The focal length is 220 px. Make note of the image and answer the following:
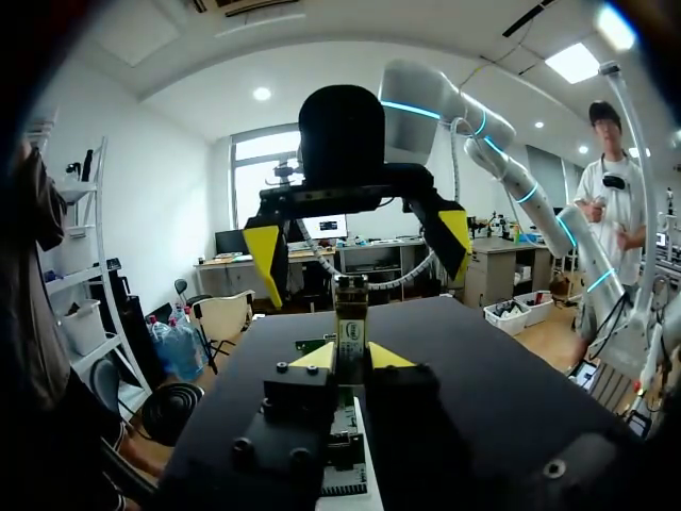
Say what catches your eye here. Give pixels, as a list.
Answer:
- optical module (351, 319)

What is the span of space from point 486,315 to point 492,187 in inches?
87.15

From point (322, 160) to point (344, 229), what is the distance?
8.607 feet

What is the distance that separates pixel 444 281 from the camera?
8.469 feet

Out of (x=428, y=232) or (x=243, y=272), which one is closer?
(x=428, y=232)

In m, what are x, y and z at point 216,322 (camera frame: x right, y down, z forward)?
(-0.872, 0.400, 1.230)

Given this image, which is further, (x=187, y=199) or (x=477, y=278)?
(x=187, y=199)

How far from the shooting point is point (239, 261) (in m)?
2.37

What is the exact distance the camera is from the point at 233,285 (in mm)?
2915

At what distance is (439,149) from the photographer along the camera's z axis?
2.79m

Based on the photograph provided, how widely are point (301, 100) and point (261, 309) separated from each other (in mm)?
2723

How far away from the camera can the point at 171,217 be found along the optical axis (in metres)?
1.95

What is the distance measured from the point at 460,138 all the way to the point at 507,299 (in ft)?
7.94

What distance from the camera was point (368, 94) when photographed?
139 millimetres

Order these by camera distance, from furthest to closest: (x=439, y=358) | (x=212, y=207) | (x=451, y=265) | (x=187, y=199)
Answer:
(x=212, y=207)
(x=187, y=199)
(x=439, y=358)
(x=451, y=265)

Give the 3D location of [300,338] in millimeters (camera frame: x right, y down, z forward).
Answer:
(-132, 204, 556)

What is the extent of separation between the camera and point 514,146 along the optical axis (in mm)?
2897

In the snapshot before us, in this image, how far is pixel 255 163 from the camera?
292.1 centimetres
